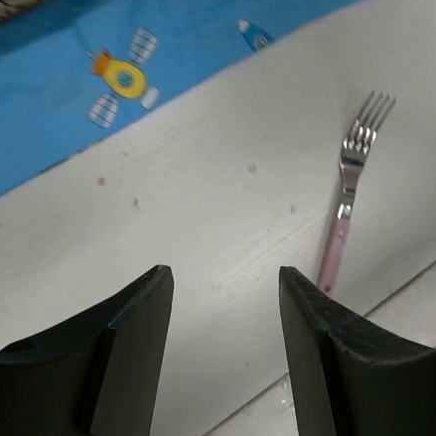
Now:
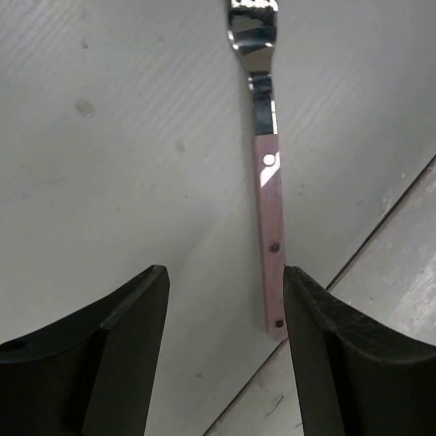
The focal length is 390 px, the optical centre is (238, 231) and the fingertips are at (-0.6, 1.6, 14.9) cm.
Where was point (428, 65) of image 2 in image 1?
out of view
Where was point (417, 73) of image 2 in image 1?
[431, 214]
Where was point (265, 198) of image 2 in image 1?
[332, 255]
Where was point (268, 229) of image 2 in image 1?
[327, 275]
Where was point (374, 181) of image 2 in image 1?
[392, 269]
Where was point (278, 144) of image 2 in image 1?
[349, 226]
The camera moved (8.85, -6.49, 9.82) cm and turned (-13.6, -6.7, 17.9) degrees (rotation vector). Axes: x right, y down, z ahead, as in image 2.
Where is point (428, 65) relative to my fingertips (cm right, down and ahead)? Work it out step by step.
In image 1: out of view, so can't triangulate
Depth by eye ≈ 20.6 cm
Right of the camera ≈ 10.2 cm
Down from the camera ≈ -8.9 cm
From the fingertips = (right, down, depth) - fingertips = (10.2, -8.9, 20.6) - (-0.6, 1.6, 14.9) = (10.8, -10.5, 5.7) cm
Would closing now pinch that exact spot? no
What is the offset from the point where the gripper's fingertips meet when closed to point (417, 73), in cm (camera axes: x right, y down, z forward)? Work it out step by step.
In image 1: (431, 214)
Lens distortion: small
Corrected for the turn = (431, 214) rotated by (13.6, 6.7, -17.9) degrees = (473, 40)
Disparity in x = 473 - 417 = 56 px
Pixels from centre = 473 - 238 = 235 px
Depth = (focal length * move right - pixels from centre * move ahead) / disparity = (390 * 8.85 - 235 * 9.82) / 56 = (3451.5 - 2307.7) / 56 = 1143.8 / 56 = 20.4 cm
Right of the camera = (x - centre x) * depth / focal length = (417 - 238) * 20.4 / 390 = 9.4 cm
Down from the camera = (y - centre y) * depth / focal length = (73 - 231) * 20.4 / 390 = -8.3 cm
From the fingertips = (right, down, depth) - fingertips = (9.4, -8.3, 20.4) - (-0.6, 1.6, 14.9) = (10.0, -9.9, 5.5) cm
Would closing now pinch that exact spot? no
